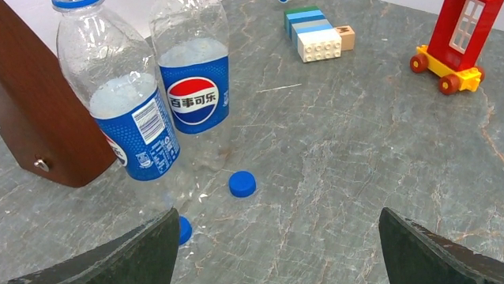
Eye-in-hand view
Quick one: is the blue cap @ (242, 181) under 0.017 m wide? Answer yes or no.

no

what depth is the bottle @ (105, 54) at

The z-distance from the camera to the bottle @ (105, 54) is 0.236 m.

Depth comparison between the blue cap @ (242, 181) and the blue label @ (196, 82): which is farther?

Looking at the blue cap @ (242, 181) and the blue label @ (196, 82), the one further back is the blue cap.

